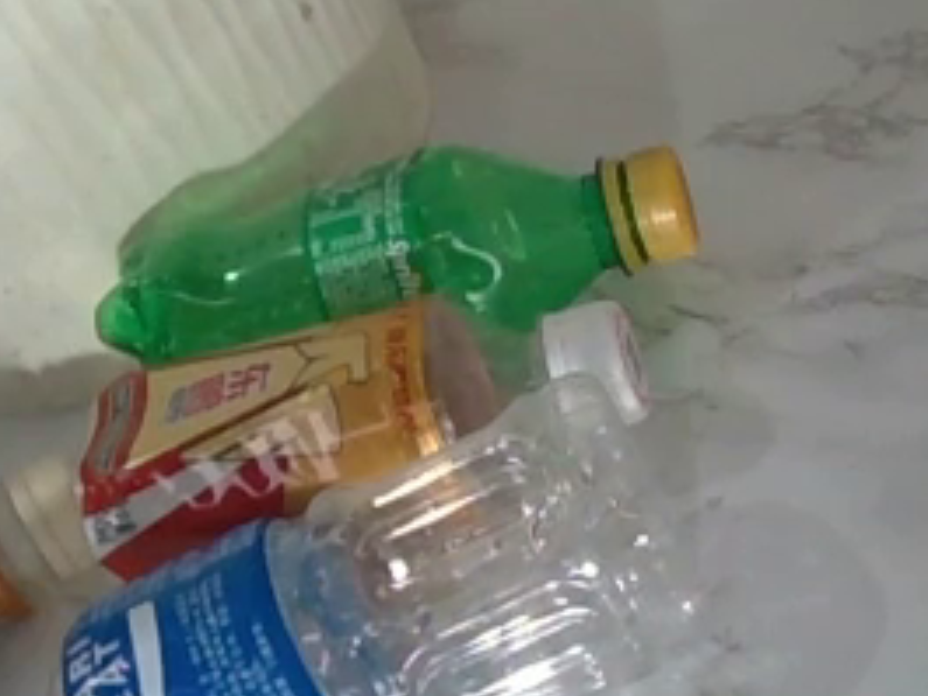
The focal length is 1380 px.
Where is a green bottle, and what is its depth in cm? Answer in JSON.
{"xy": [502, 236], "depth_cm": 35.1}
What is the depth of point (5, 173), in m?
0.383
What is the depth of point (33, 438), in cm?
44.4
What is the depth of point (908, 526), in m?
0.296
